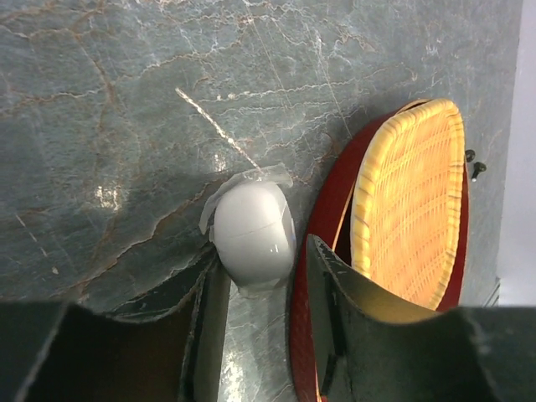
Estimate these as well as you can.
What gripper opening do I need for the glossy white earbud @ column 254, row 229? Approximately 3 centimeters
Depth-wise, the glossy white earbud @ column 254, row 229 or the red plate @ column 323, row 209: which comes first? The glossy white earbud
